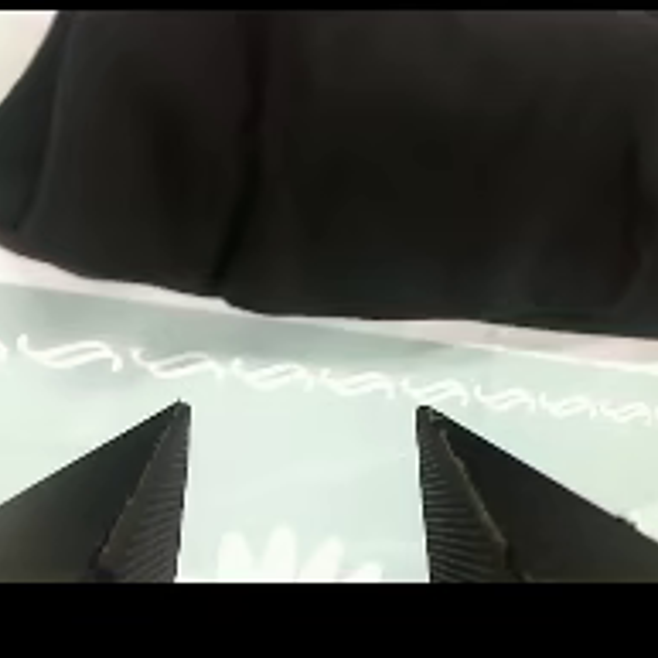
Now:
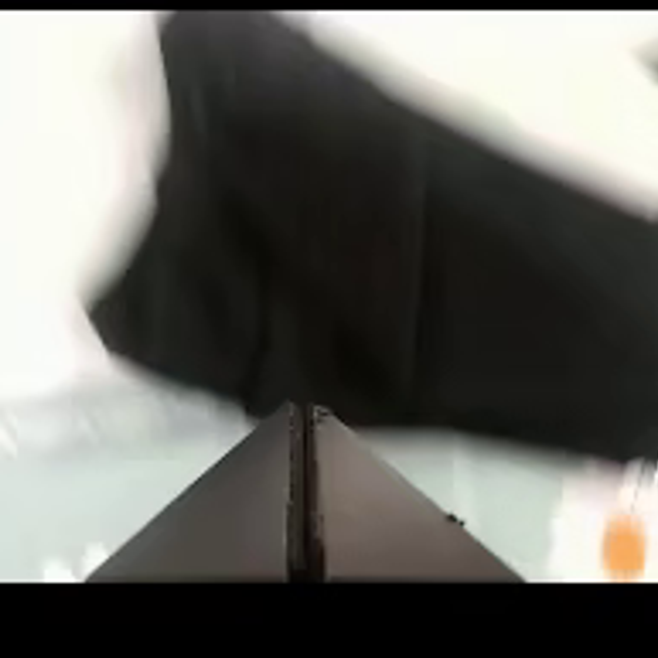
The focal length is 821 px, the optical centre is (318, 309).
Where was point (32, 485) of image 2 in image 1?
[223, 416]
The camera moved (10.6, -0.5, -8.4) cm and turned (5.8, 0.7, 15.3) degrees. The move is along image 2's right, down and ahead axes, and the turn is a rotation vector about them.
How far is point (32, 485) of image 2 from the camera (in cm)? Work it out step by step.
Same point in image 1: (223, 416)
Lens distortion: small
Without the rotation = (223, 416) rotated by (-5.8, -0.7, -15.3) degrees = (254, 524)
Disparity in x = 254 − 32 = 222 px
Pixels from centre = 254 − 318 = -64 px
Depth = (focal length × move right − pixels from centre × move ahead) ÷ disparity = (821 × 10.6 − (-64) × (-8.4)) ÷ 222 = (8702.6 − 537.6) ÷ 222 = 8165 ÷ 222 = 36.8 cm
